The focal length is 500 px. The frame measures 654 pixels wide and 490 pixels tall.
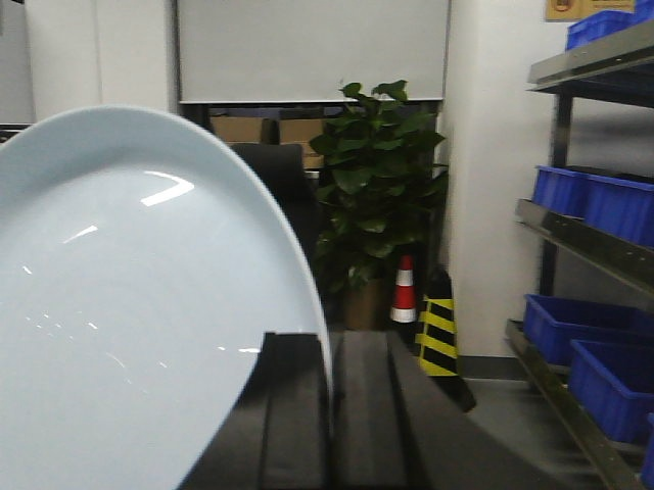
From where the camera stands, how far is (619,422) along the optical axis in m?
1.337

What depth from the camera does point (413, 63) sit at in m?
2.874

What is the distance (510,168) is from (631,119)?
494mm

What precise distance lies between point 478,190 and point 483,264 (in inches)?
13.23

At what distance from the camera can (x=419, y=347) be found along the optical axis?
2.147m

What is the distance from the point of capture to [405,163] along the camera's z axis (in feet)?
7.992

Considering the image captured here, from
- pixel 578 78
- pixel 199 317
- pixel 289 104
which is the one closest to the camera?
pixel 199 317

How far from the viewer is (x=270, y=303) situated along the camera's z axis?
152 mm

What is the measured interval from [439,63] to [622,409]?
2058 mm

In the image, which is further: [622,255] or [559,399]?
[559,399]

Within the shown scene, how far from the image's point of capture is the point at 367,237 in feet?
8.345

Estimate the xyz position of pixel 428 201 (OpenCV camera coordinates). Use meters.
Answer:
(0.529, -0.140, 2.590)

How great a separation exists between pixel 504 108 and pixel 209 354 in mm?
2242

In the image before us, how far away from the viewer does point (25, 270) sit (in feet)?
0.573

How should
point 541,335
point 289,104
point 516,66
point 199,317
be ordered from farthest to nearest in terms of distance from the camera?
point 289,104
point 516,66
point 541,335
point 199,317

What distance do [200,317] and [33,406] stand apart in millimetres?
63

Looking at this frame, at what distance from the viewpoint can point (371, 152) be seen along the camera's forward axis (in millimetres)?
2514

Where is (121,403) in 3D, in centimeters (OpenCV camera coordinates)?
(-6.3, 5.5, 16.0)

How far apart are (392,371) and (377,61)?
9.846ft

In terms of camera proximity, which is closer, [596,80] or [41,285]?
[41,285]

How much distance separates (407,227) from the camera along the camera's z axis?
8.350 feet

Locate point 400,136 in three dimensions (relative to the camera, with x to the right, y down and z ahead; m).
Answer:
(0.364, -0.450, 2.463)

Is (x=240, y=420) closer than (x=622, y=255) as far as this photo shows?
Yes
